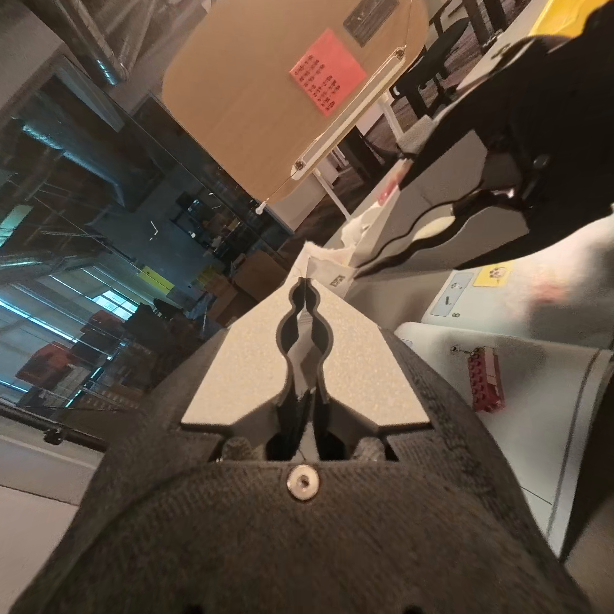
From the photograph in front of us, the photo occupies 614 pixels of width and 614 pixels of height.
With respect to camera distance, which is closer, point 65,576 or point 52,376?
point 65,576

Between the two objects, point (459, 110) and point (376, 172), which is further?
point (376, 172)

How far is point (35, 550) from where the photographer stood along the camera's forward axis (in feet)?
6.838

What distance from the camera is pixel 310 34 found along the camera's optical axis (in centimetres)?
35.0

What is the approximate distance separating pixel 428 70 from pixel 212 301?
124.62 inches

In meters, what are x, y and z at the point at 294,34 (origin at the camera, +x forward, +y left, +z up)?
(0.350, 0.017, 0.370)

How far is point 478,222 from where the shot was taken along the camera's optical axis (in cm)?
14.3

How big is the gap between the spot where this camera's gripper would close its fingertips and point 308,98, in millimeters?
352

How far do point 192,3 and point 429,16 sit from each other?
2657mm

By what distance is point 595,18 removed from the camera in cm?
9.9

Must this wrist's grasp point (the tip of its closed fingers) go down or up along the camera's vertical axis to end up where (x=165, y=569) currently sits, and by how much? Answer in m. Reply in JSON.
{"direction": "down", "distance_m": 0.056}

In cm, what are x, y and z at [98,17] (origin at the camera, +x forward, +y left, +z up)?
(225.7, 182.3, 254.0)

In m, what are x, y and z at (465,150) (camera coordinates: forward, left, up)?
(0.128, -0.079, 0.078)

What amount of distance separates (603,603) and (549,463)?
0.153 ft

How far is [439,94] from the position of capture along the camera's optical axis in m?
2.356

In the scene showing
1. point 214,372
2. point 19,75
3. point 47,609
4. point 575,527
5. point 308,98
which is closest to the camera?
point 47,609

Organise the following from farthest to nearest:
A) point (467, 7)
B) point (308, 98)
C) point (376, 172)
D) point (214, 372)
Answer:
point (376, 172), point (467, 7), point (308, 98), point (214, 372)

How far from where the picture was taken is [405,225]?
15.5cm

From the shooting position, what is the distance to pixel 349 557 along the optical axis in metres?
0.041

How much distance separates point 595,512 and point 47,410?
3.989 m

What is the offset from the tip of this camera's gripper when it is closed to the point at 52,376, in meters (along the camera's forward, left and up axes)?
(2.817, 2.932, -0.820)

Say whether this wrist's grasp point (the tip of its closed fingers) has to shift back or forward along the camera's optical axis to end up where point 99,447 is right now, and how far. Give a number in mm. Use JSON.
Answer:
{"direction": "forward", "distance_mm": 513}

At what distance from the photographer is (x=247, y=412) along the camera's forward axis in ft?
0.219

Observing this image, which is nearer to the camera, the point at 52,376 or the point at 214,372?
the point at 214,372

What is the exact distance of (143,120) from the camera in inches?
128.76

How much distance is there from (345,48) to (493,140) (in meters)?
0.360

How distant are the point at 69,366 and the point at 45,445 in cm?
80.3
